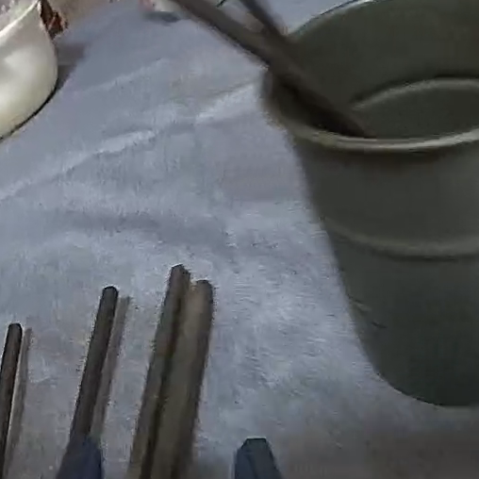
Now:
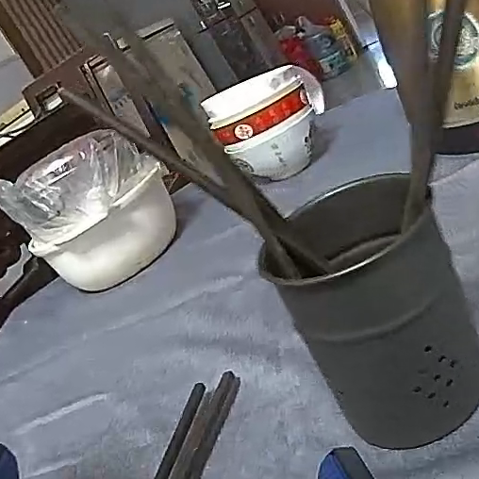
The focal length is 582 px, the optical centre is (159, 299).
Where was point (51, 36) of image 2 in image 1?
out of view
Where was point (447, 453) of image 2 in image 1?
out of view
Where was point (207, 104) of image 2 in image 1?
out of view
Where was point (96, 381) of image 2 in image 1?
out of view
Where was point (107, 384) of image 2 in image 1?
out of view
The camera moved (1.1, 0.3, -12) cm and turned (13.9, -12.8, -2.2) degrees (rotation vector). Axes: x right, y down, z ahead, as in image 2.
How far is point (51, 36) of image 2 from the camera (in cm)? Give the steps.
In image 1: out of view, so can't triangulate
Estimated depth ≈ 282.1 cm
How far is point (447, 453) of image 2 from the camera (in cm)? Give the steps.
In image 1: out of view, so can't triangulate
Estimated depth ≈ 22.4 cm
